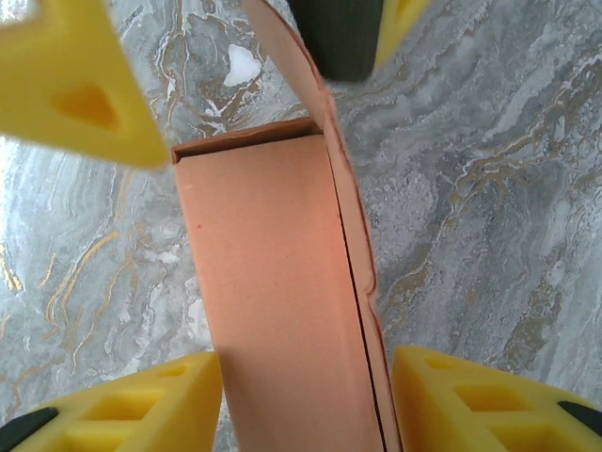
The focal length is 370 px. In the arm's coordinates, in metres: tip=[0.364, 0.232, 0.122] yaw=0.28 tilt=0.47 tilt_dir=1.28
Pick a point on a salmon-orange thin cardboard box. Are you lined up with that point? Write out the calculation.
Salmon-orange thin cardboard box: at (277, 226)
Where the gripper would land: (306, 365)
Gap right in the picture ≈ -0.006 m
Gap up in the picture ≈ 0.036 m
Picture right, in the arm's axes = (cos(yaw), sin(yaw)) = (cos(0.28), sin(0.28)) = (0.961, 0.276)
Picture up, in the arm's axes = (-sin(yaw), cos(yaw)) = (-0.276, 0.961)
Move = gap right × picture right + gap up × picture up = -0.006 × (0.961, 0.276) + 0.036 × (-0.276, 0.961) = (-0.016, 0.033) m
New position = tip + move = (0.364, 0.232) + (-0.016, 0.033) = (0.348, 0.265) m
Distance to move = √((-0.016)² + 0.033²) = 0.037 m
Lined up (within 0.02 m)? 0.037 ≥ 0.02, so no
